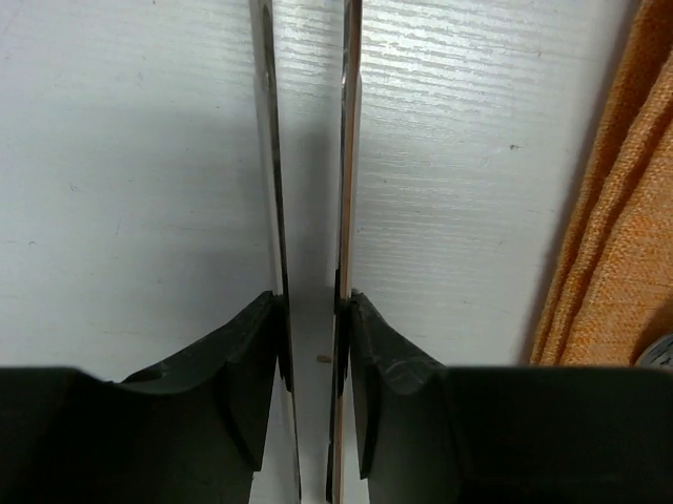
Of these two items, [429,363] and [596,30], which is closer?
[429,363]

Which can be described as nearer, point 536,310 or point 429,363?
point 429,363

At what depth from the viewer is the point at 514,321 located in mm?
153

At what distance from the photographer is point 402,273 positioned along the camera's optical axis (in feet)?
0.478

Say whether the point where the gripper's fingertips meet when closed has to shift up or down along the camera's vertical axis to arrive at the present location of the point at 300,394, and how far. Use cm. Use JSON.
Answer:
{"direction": "down", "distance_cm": 3.7}

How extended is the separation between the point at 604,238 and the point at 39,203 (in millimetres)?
182

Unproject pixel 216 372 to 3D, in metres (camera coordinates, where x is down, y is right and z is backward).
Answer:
(0.022, -0.021, -0.077)

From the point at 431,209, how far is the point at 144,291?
103 mm

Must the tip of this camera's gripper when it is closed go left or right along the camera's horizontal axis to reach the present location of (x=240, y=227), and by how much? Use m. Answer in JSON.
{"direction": "left", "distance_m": 0.024}

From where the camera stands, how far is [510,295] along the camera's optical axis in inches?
5.90

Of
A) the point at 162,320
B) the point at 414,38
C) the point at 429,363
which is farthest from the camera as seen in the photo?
the point at 162,320

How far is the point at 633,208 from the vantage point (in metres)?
0.123

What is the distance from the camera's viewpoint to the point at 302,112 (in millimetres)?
127

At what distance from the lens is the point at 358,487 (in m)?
0.077

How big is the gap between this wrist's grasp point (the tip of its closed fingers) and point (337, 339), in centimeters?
1.6

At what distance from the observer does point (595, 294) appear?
0.134m

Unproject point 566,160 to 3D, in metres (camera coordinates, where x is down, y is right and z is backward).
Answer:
(-0.032, 0.079, -0.135)

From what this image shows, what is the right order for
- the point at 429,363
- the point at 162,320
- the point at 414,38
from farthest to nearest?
the point at 162,320 > the point at 414,38 > the point at 429,363

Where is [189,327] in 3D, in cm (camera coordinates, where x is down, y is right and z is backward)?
(2.6, -5.0, -14.9)

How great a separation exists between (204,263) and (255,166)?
3.8 cm

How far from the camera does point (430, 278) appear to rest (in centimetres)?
14.7

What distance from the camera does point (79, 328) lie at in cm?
14.7

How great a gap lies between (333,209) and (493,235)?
0.184 feet

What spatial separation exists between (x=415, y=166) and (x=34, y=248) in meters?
0.130

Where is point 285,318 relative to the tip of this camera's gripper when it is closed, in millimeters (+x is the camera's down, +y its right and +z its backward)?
(5, -10, 6)

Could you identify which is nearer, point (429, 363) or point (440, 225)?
point (429, 363)

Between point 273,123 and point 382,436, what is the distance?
102 millimetres
